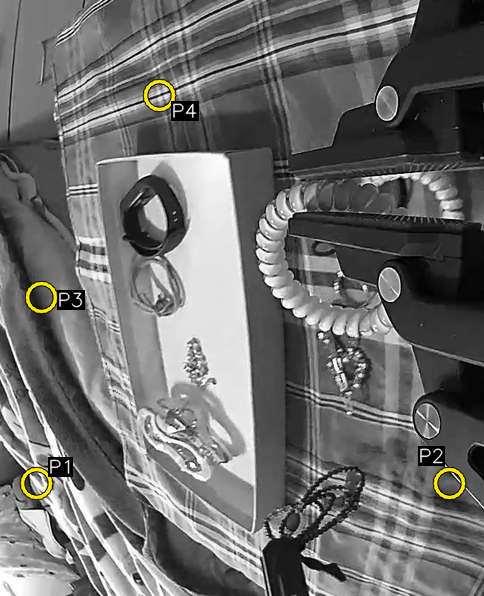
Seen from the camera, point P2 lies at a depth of 21 centimeters.
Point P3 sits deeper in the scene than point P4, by 42 centimeters.
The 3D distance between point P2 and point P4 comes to 31 centimeters.
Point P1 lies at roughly 146 centimeters from the camera.
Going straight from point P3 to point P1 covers 113 centimeters.
